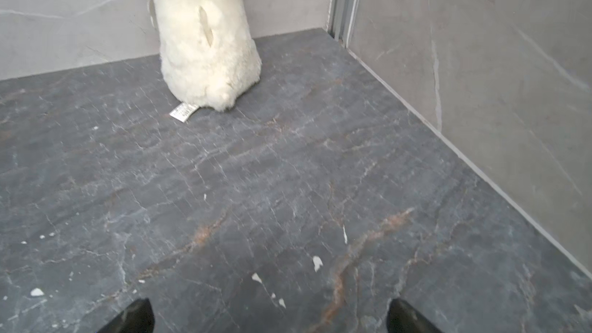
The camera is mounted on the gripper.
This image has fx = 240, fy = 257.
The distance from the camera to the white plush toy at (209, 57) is 25.7 cm.
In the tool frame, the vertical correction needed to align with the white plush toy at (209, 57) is 7.2 cm up.
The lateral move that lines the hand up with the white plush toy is 6.9 cm left.
